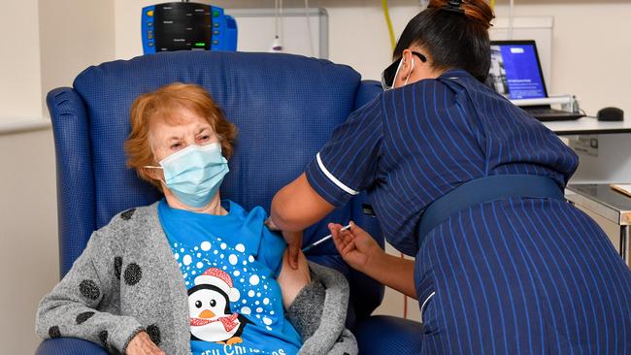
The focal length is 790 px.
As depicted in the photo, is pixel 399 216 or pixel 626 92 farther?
pixel 626 92

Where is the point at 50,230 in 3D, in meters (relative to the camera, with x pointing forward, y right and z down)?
(2.53, -0.85, 0.17)

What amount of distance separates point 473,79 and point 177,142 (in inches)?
24.6

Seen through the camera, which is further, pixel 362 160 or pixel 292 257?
pixel 292 257

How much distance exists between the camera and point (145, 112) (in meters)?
1.66

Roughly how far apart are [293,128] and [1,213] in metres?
0.90

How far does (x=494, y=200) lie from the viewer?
1.23 metres

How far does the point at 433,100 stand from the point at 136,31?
7.18ft

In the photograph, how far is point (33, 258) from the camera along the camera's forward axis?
237 cm

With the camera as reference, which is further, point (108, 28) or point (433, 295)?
point (108, 28)

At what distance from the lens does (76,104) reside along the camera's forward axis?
1.68 metres

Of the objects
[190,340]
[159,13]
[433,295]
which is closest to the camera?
[433,295]

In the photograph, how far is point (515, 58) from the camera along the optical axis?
298cm

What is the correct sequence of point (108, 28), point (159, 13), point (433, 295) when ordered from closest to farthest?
point (433, 295)
point (159, 13)
point (108, 28)

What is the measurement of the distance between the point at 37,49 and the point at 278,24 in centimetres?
103

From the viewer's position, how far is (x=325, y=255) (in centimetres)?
179

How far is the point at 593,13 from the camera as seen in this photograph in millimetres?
3236

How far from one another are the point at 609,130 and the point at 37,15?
1817 millimetres

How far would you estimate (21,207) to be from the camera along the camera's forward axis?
89.8 inches

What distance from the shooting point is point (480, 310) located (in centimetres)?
117

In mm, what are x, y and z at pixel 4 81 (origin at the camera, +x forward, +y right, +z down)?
(2467, -977, -300)

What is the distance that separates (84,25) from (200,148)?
1553 millimetres

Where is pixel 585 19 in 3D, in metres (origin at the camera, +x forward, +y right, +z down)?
(3.24, 1.12, -0.65)
